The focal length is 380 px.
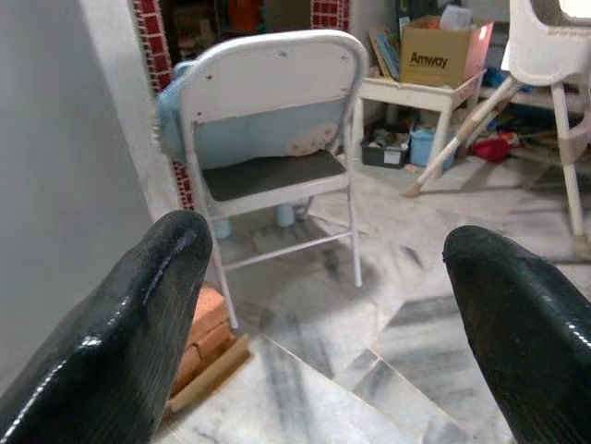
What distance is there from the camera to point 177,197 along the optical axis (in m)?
1.098

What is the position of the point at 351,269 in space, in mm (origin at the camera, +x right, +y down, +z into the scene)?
(184, 170, 1224)

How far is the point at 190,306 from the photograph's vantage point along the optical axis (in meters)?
0.088

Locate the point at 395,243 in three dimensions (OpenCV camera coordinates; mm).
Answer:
(357, 94, 1328)

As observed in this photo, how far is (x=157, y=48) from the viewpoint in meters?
1.043

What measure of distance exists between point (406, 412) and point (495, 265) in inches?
35.33

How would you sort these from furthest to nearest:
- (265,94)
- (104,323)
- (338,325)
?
(338,325), (265,94), (104,323)

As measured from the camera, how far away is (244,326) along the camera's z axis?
41.51 inches

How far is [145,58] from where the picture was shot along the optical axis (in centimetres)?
103.3

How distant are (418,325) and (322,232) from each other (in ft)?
1.635

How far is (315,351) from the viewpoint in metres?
0.976

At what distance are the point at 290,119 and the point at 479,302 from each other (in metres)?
0.852

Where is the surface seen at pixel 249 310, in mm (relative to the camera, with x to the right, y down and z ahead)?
(-132, 273, 1101)

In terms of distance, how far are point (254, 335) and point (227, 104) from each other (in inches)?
23.98

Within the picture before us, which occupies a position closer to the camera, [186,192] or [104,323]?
[104,323]

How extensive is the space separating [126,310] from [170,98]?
791 millimetres

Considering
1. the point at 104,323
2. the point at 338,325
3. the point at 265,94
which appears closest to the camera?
the point at 104,323

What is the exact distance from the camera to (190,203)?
1.162 meters

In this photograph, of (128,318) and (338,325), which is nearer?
(128,318)

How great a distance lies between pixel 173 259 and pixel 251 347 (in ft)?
3.229

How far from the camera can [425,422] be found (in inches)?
32.29

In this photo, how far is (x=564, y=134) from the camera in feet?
3.861

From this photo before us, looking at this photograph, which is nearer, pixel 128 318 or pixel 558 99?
pixel 128 318
